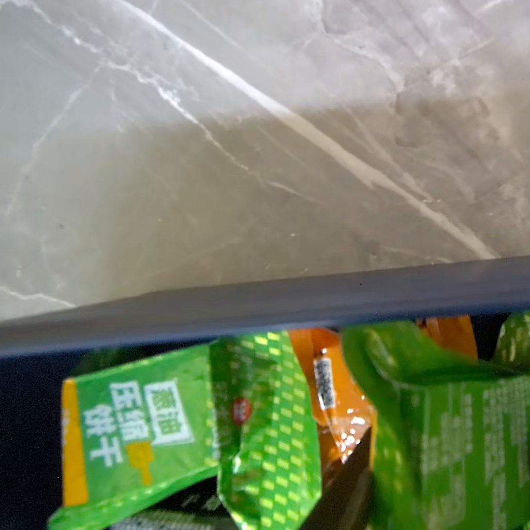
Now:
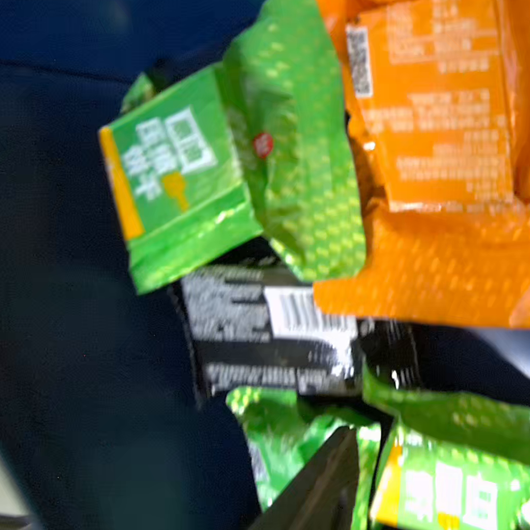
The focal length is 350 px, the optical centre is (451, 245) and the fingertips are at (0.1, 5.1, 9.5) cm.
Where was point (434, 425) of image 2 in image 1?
out of view
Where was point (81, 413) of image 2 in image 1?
out of view
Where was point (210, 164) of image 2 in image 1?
[187, 440]
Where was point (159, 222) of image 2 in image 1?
[111, 492]
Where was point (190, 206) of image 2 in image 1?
[154, 481]
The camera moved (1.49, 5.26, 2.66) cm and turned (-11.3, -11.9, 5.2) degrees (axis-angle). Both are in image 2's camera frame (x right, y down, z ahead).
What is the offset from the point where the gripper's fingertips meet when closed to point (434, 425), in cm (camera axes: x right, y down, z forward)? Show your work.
Match in image 1: out of view, so can't triangulate
Estimated depth ≈ 9.9 cm
Right of the camera ≈ -0.5 cm
Down from the camera ≈ 4.7 cm
Offset = (right, down, depth) - fingertips = (-0.5, 4.7, 9.9) - (0.1, 5.1, 9.5) = (-0.6, -0.4, 0.4) cm
Between the fingers? yes
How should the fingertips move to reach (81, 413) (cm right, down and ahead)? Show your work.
Match in image 1: out of view, so can't triangulate
Estimated depth ≈ 9.2 cm
Right of the camera ≈ -9.8 cm
Down from the camera ≈ 4.1 cm
Offset = (right, down, depth) - fingertips = (-9.8, 4.1, 9.2) - (0.1, 5.1, 9.5) = (-9.9, -1.0, -0.3) cm
Between the fingers? no
